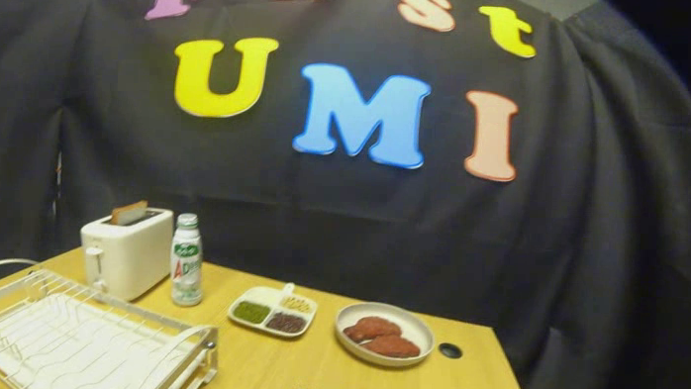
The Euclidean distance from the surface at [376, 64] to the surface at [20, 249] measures 121.8cm.
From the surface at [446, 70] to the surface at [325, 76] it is 35.7cm.
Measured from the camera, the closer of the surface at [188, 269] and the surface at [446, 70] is the surface at [188, 269].
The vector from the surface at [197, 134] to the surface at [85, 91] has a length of 47.3cm.
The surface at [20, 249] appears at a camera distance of 58.9cm.
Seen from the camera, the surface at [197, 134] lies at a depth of 83.7cm.
